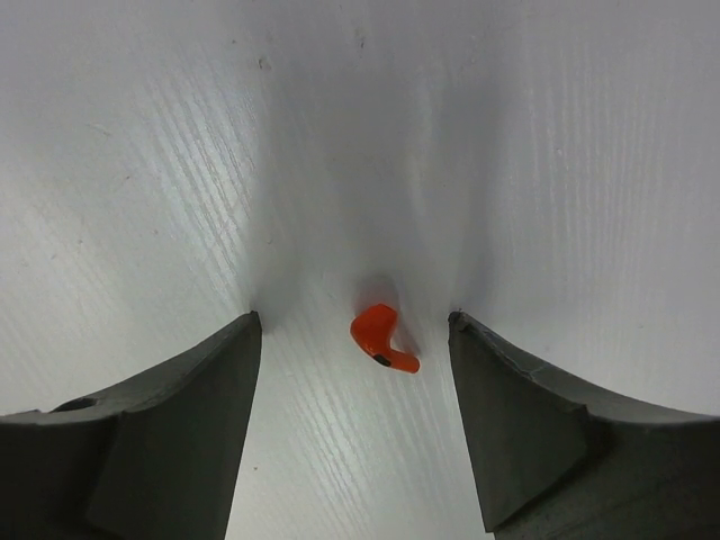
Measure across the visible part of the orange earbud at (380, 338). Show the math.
Physical span ~ 2.1 cm
Opposite edges: (367, 309), (394, 368)
Apparent span = sqrt((394 - 367)**2 + (368 - 309)**2) = 65 px
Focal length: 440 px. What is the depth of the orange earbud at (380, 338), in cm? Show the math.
Depth = focal length * physical span / apparent span = 440 * 2.1 / 65 = 14.2 cm
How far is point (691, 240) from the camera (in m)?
0.137
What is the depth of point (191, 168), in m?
0.125
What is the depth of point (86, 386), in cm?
16.5
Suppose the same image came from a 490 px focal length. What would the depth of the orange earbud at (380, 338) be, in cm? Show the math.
Depth = focal length * physical span / apparent span = 490 * 2.1 / 65 = 15.8 cm
